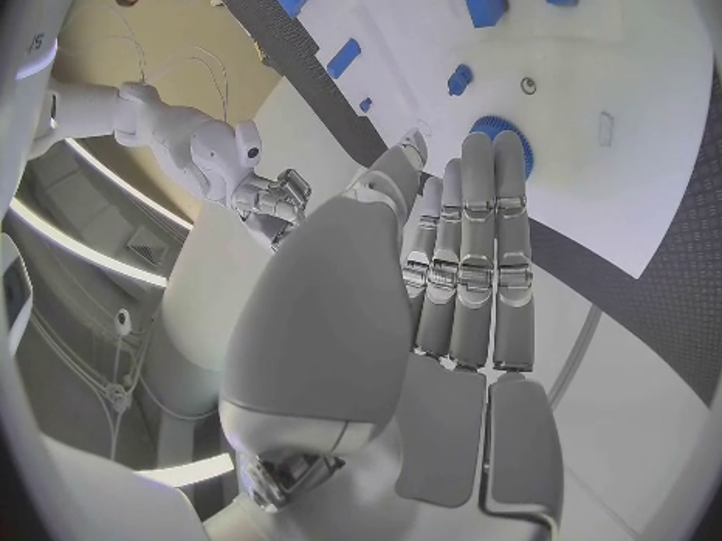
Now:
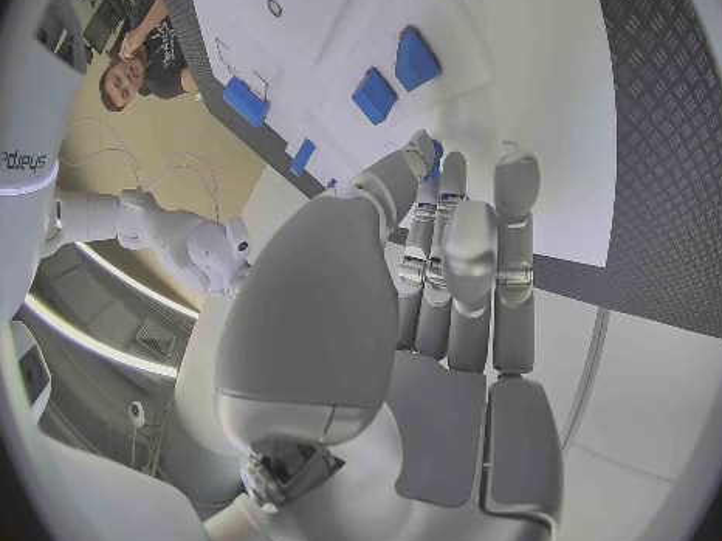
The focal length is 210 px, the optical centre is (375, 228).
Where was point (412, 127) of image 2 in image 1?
[506, 57]
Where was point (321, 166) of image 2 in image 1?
[360, 80]
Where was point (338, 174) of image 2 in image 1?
[377, 95]
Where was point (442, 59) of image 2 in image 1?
out of view
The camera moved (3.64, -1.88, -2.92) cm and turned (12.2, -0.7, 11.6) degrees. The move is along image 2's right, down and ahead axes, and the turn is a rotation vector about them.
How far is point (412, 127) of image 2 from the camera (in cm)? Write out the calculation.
In image 1: (506, 57)
Lens distortion: too large to triangulate
Depth ≈ 14.5 cm
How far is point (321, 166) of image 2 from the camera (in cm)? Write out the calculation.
In image 1: (360, 80)
Lens distortion: too large to triangulate
Depth ≈ 29.5 cm
